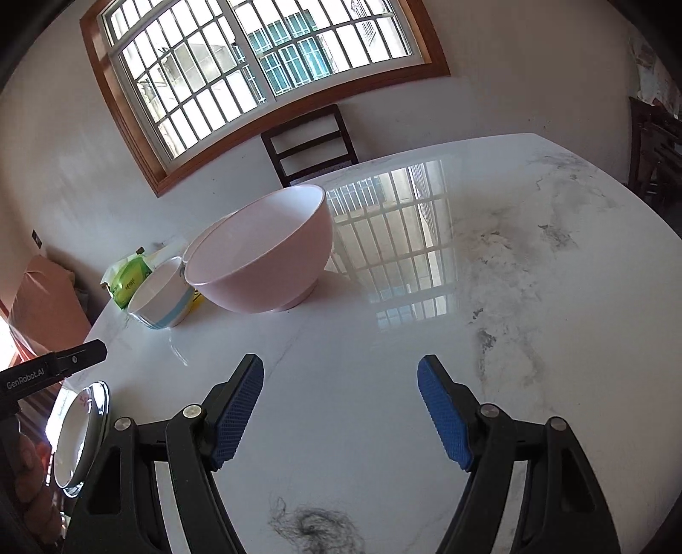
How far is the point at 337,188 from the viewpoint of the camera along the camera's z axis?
0.447 metres

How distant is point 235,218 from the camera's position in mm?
276

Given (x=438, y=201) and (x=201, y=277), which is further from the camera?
(x=438, y=201)

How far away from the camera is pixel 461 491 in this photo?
0.096m

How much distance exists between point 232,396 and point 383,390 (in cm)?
10.5

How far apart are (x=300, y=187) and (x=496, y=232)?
20.3 cm

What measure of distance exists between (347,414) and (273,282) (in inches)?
4.13

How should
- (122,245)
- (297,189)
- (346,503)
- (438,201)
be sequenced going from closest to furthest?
1. (346,503)
2. (297,189)
3. (438,201)
4. (122,245)

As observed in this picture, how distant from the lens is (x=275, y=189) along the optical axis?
110.6cm

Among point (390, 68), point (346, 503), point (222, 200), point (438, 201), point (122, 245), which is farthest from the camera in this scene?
point (122, 245)

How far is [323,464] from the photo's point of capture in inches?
5.30

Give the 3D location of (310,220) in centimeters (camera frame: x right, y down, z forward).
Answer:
(-2.1, -5.0, 18.3)

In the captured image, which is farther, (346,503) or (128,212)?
(128,212)

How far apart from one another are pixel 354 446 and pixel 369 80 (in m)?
1.124

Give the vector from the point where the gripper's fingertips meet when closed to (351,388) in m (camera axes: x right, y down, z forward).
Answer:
(0.006, 0.030, 0.039)

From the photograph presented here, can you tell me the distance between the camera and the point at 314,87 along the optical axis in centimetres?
89.4

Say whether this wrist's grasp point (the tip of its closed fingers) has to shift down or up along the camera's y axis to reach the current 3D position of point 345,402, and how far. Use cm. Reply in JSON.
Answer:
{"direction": "down", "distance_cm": 3.7}

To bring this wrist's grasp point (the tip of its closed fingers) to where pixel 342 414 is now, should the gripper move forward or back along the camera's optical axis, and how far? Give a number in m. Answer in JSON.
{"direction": "forward", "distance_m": 0.027}

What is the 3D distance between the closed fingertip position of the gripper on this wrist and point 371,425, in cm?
5.2

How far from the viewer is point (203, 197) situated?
1.128 meters

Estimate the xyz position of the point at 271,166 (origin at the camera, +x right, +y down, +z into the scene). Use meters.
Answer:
(-0.299, -0.540, 1.035)

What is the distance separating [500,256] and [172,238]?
5.158ft

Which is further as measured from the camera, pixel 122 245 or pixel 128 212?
pixel 122 245

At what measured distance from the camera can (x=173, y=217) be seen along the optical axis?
46.84 inches

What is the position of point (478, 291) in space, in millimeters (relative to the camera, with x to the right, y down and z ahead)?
(108, 2, 185)

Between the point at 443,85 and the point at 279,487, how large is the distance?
123.9 cm

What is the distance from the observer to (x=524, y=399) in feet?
0.380
